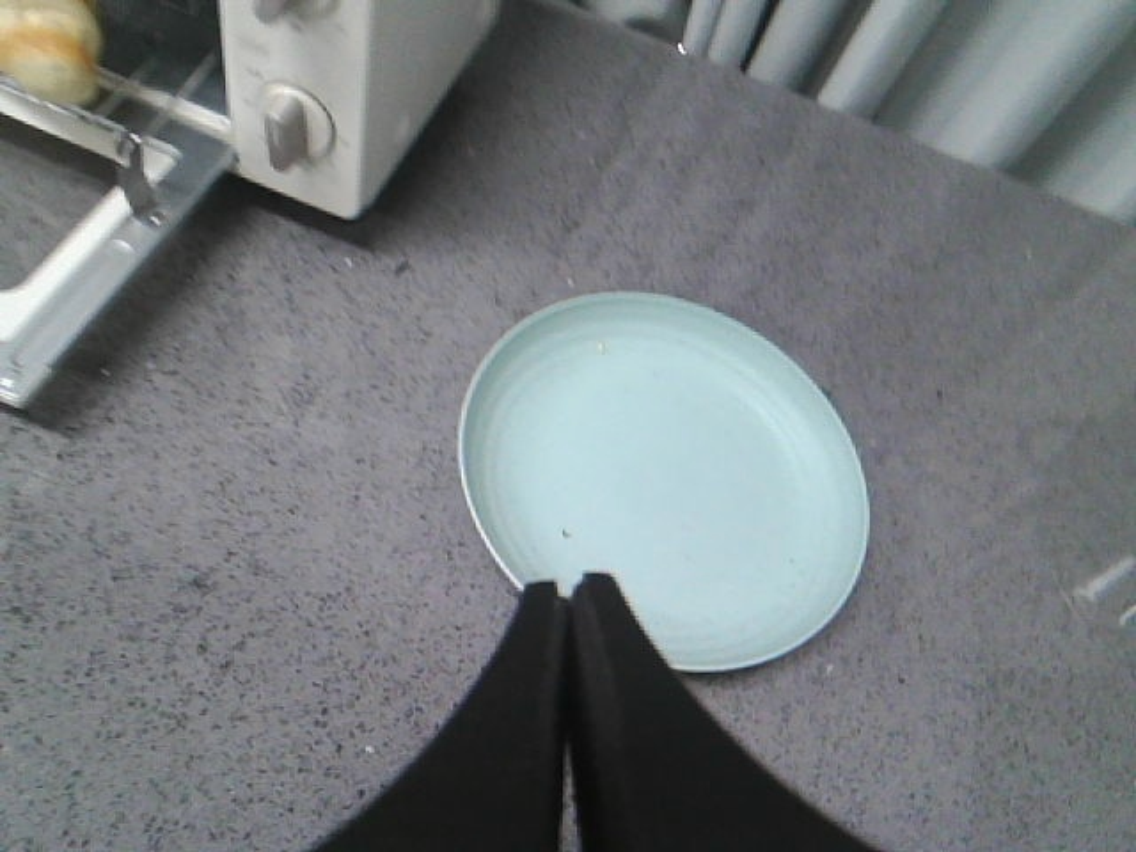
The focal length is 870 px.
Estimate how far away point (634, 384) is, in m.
0.460
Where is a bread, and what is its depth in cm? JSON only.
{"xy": [48, 36], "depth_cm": 35.4}
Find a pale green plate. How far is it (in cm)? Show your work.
Pixel: (645, 444)
Opposite edges: (476, 373), (857, 574)
Size in pixels = sqrt((857 - 476)**2 + (574 - 373)**2) = 431 px
Real size ~ 20.1 cm
Distance = focal length * real size / size in pixels = 870 * 20.1 / 431 = 40.6 cm
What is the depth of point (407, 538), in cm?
38.8
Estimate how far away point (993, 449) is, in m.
0.506
